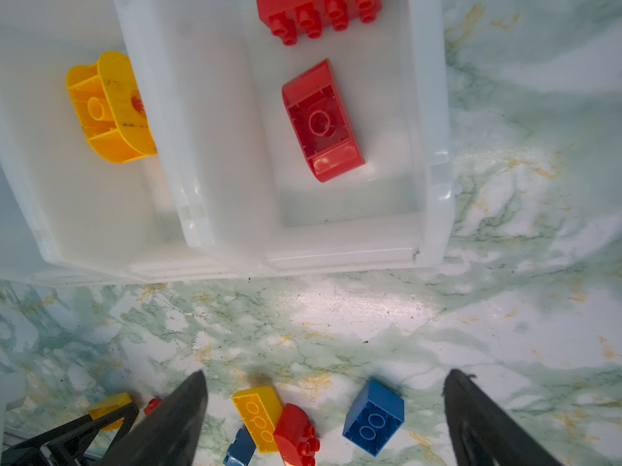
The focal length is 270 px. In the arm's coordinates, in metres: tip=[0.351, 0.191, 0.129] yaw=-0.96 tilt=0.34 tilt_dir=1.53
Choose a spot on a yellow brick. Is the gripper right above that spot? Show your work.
Yellow brick: pixel (259, 405)
Where the gripper would land: (362, 262)
Gap right in the image ≈ -0.089 m
Gap up in the image ≈ -0.134 m
Image right, in the arm's axes = (cos(yaw), sin(yaw)) = (cos(-0.96), sin(-0.96)) = (0.574, -0.819)
Image up, in the arm's axes = (-sin(yaw), cos(yaw)) = (0.819, 0.574)
Move = gap right × image right + gap up × image up = -0.089 × (0.574, -0.819) + (-0.134) × (0.819, 0.574) = (-0.161, -0.004) m
Goal = tip + move = (0.351, 0.191) + (-0.161, -0.004) = (0.190, 0.187) m
Distance to move = √((-0.161)² + (-0.004)²) = 0.161 m
Lined up (within 0.02 m)? 0.161 ≥ 0.02, so no
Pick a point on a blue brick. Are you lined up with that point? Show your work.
Blue brick: pixel (376, 413)
Where the gripper would land: (362, 262)
Gap right in the image ≈ 0.017 m
Gap up in the image ≈ -0.111 m
Image right, in the arm's axes = (cos(yaw), sin(yaw)) = (cos(-0.96), sin(-0.96)) = (0.574, -0.819)
Image up, in the arm's axes = (-sin(yaw), cos(yaw)) = (0.819, 0.574)
Move = gap right × image right + gap up × image up = 0.017 × (0.574, -0.819) + (-0.111) × (0.819, 0.574) = (-0.081, -0.078) m
Goal = tip + move = (0.351, 0.191) + (-0.081, -0.078) = (0.270, 0.113) m
Distance to move = √((-0.081)² + (-0.078)²) = 0.112 m
Lined up (within 0.02 m)? 0.112 ≥ 0.02, so no
